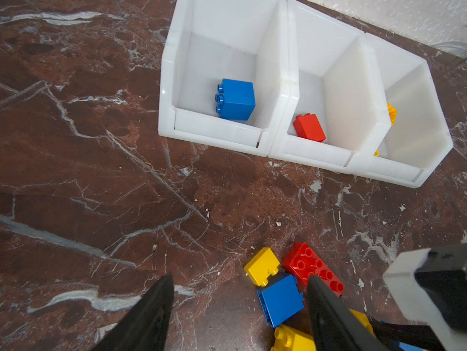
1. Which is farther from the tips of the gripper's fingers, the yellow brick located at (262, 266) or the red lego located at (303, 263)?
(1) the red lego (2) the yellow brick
1
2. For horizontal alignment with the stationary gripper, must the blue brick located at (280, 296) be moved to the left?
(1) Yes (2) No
1
